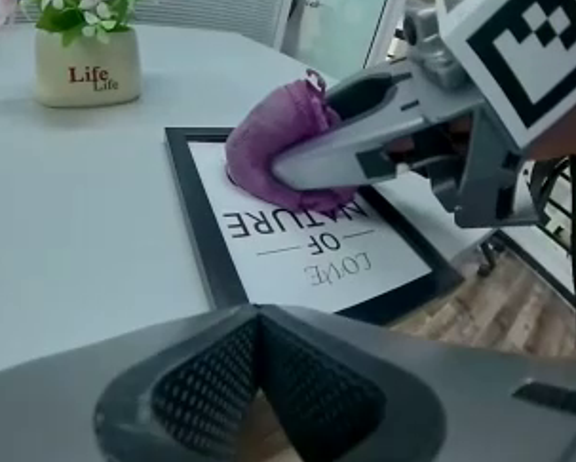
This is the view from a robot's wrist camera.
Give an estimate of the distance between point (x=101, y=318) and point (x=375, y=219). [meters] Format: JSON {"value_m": 0.182}
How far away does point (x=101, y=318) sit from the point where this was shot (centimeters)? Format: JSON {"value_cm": 11.4}
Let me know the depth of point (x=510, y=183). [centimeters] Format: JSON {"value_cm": 13.4}
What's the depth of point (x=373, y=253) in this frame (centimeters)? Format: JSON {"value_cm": 18.5}
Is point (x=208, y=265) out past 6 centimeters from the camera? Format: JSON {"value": true}
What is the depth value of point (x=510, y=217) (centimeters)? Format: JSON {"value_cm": 17.5}
